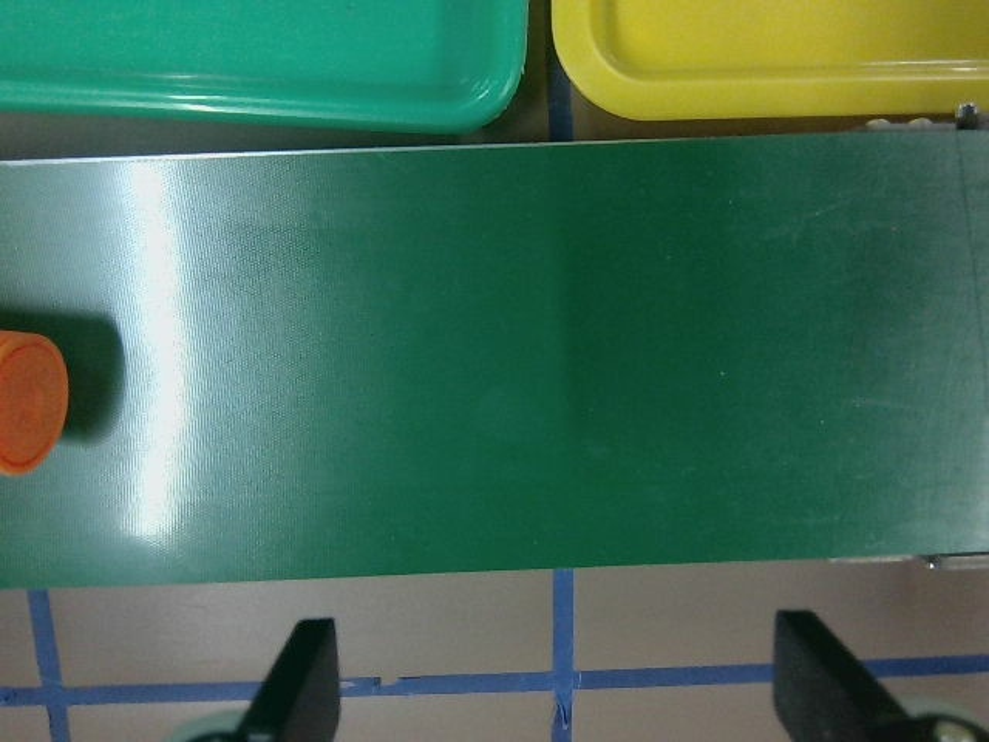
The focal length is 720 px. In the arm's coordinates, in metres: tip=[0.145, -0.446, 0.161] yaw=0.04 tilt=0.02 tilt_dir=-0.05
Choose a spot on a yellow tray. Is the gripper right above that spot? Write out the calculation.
Yellow tray: pixel (654, 61)
Spot straight below the gripper: (527, 501)
Error right in the image ≈ 0.060 m
Error up in the image ≈ 0.167 m
Image right, in the arm's axes = (cos(yaw), sin(yaw)) = (cos(0.04), sin(0.04)) = (0.999, 0.040)
Image up, in the arm's axes = (-sin(yaw), cos(yaw)) = (-0.040, 0.999)
Move = error right × image right + error up × image up = 0.060 × (0.999, 0.040) + 0.167 × (-0.040, 0.999) = (0.053, 0.169) m
Target = tip + move = (0.145, -0.446) + (0.053, 0.169) = (0.198, -0.277) m
Distance to move = √(0.053² + 0.169²) = 0.177 m
Lined up (within 0.02 m)? 0.177 ≥ 0.02, so no
